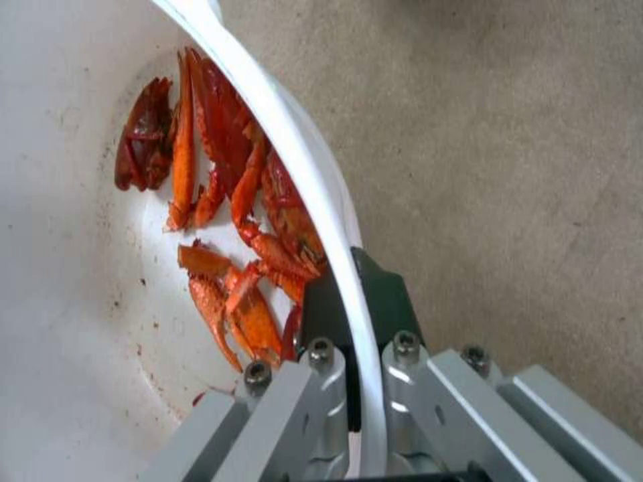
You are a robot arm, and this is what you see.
(1) i need the depth for point column 471, row 30
[1] 66 cm [2] 102 cm
Solution: 1
(2) Compute the depth of the white container located at column 60, row 281 in camera coordinates.
[1] 19 cm [2] 11 cm
Solution: 1
(3) What depth would a depth sensor at the camera report for point column 116, row 287?
[1] 21 cm [2] 33 cm
Solution: 1
(4) How much is the distance from point column 579, row 237 to the white container located at column 60, row 281?
[1] 76 cm [2] 252 cm [3] 459 cm [4] 138 cm
Solution: 1
(5) How far into the scene is point column 496, row 37, counting from the camera?
[1] 64 cm [2] 133 cm
Solution: 1
(6) When you look at this photo, can you tell me which of the two, point column 120, row 132 or point column 536, row 45, is positioned farther away from the camera that took it?
[1] point column 120, row 132 [2] point column 536, row 45
Solution: 2
(7) Point column 274, row 29 or point column 579, row 237, which one's closer?
[1] point column 274, row 29 [2] point column 579, row 237
Solution: 2
